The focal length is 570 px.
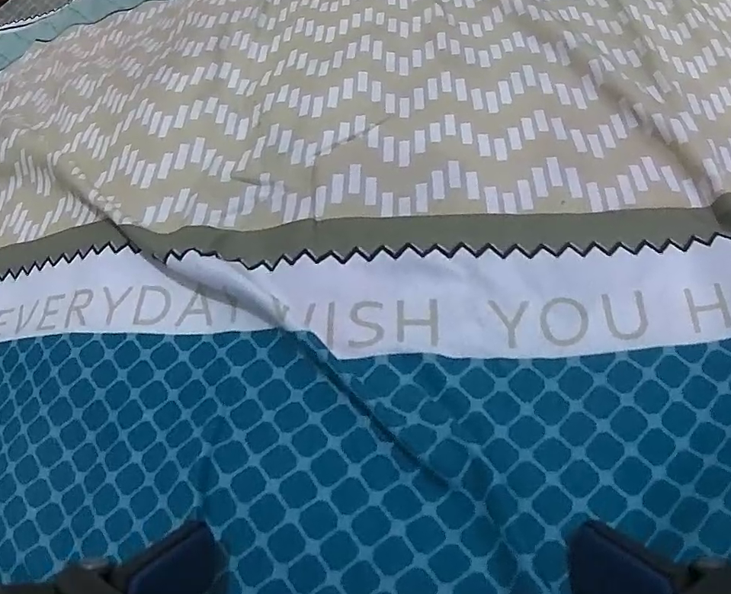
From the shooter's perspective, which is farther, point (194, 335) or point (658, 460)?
point (194, 335)

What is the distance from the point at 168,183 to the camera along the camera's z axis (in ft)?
0.804

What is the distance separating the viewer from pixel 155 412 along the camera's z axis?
0.186 m

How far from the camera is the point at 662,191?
197 mm

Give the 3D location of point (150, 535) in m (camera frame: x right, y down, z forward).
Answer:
(-0.069, 0.072, 0.158)

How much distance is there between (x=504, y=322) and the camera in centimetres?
18.6

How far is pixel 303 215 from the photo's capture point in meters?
0.222

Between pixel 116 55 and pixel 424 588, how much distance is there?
373 millimetres

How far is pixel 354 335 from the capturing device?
0.625ft

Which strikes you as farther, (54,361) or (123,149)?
(123,149)

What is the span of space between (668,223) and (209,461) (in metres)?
0.182

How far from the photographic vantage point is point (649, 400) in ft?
0.507

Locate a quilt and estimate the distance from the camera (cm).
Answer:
(387, 123), 24.7 cm

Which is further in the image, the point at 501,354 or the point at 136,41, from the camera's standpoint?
the point at 136,41

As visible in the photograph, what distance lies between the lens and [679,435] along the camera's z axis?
14.4cm

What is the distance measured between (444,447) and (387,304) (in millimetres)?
57

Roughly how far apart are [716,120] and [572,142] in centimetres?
7.6

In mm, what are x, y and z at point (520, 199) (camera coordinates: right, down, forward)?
(59, -39, 210)
